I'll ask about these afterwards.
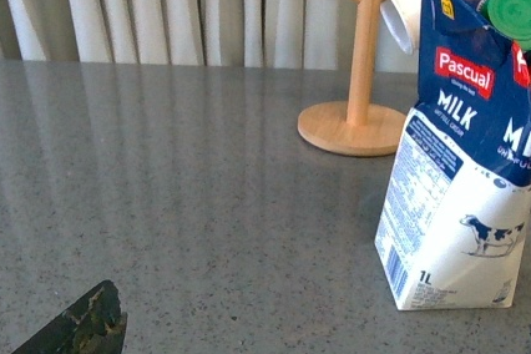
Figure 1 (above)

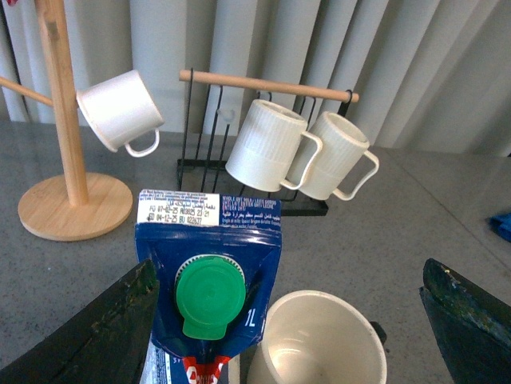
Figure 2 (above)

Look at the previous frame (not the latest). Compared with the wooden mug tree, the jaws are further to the left in the image.
